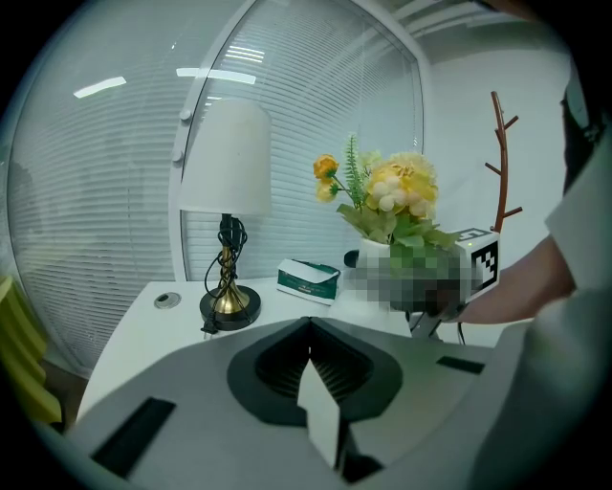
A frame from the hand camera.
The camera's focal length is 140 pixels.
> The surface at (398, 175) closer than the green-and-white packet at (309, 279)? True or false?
true
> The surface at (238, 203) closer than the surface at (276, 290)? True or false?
true
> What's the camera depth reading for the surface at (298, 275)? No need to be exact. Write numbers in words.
three hundred forty-six millimetres
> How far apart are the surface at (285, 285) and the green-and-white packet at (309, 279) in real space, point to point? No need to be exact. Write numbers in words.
seventy millimetres
